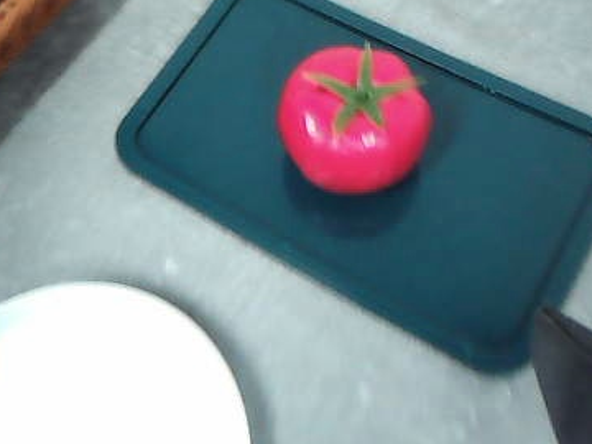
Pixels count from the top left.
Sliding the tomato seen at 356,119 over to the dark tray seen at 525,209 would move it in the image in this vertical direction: down.
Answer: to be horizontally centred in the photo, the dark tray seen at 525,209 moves left.
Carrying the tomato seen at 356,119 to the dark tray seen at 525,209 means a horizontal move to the right in the frame.
